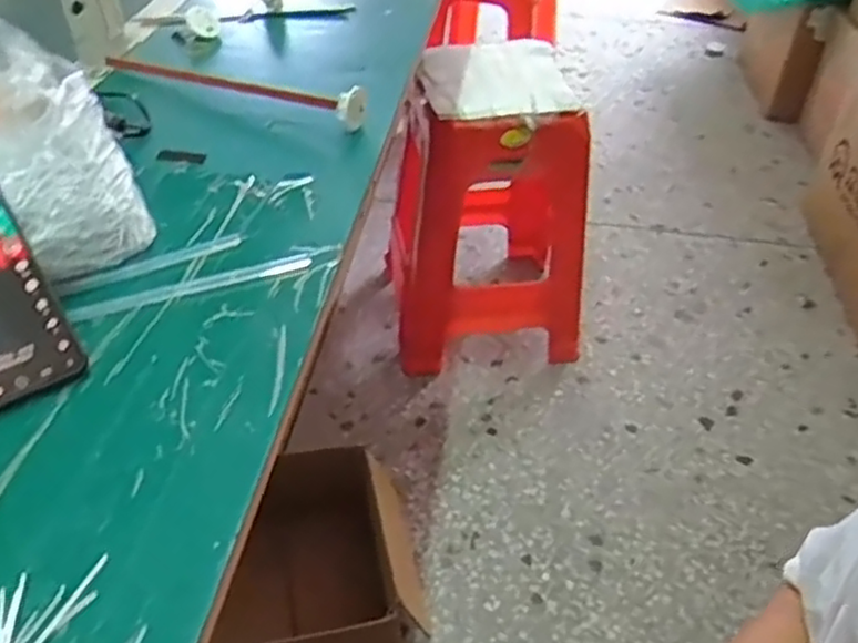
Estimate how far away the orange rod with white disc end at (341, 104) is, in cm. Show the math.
Edge pixels: (106, 64), (366, 94)
Physical span ≈ 25.3 cm
Span in pixels = √((366 - 106)² + (94 - 64)²) = 262 px
Focal length ≈ 780 px
Distance = focal length × physical span / span in pixels = 780 × 25.3 / 262 = 75.3 cm
